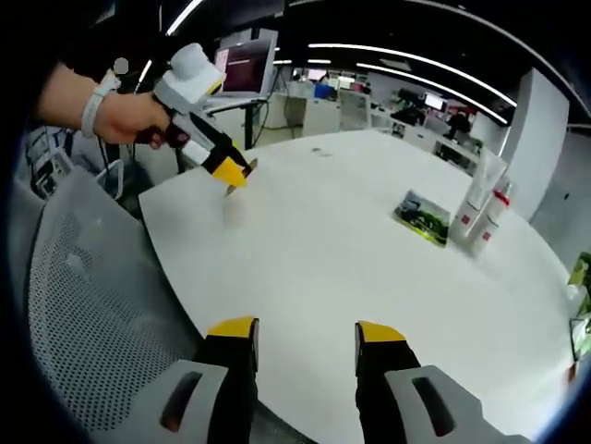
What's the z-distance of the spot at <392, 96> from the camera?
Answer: 162.4 inches
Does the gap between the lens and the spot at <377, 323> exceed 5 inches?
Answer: yep
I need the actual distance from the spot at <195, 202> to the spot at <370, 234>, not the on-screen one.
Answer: 11.5 inches
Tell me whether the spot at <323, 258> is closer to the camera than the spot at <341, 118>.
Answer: yep
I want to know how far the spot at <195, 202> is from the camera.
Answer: 11.6 inches
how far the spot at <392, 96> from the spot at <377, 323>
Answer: 235.8 inches
